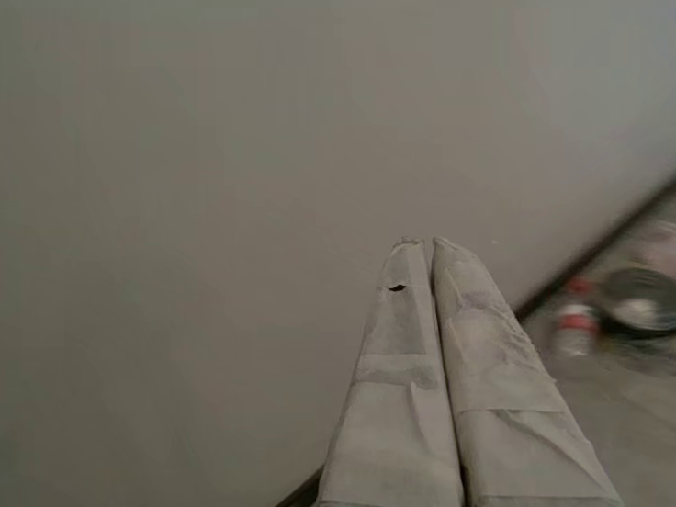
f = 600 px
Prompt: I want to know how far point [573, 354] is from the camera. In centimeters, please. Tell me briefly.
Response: In this image, the depth of point [573, 354] is roughly 102.5 cm.

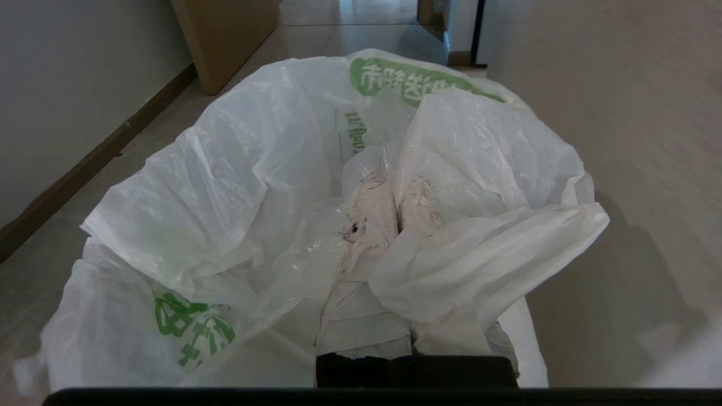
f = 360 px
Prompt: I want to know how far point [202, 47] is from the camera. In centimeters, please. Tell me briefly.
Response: In this image, the depth of point [202, 47] is roughly 159.6 cm.

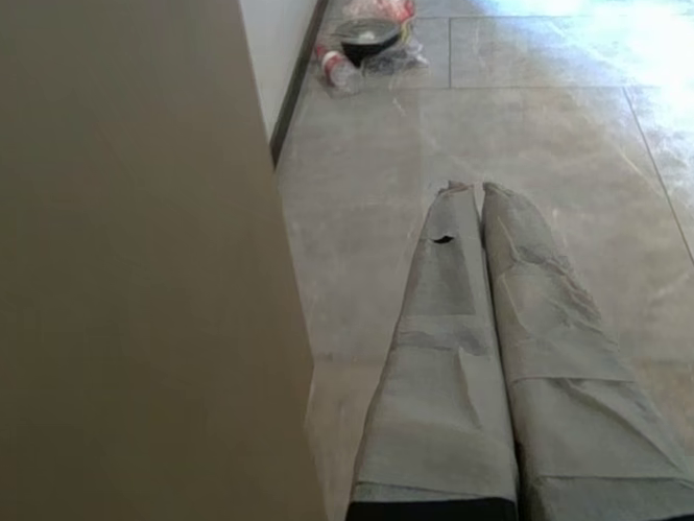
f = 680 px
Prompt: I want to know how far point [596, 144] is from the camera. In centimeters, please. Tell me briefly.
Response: In this image, the depth of point [596, 144] is roughly 137.5 cm.

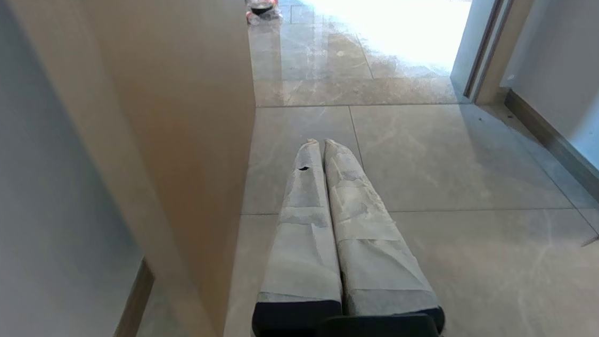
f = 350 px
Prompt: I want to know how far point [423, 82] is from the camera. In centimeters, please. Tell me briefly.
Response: In this image, the depth of point [423, 82] is roughly 167.9 cm.

